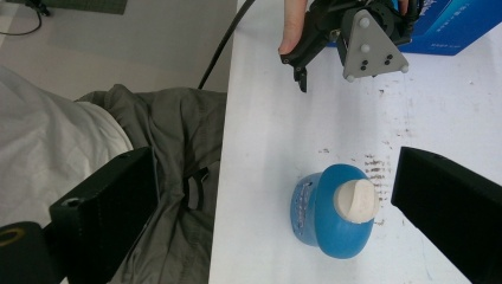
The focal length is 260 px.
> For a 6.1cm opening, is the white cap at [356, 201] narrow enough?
Yes
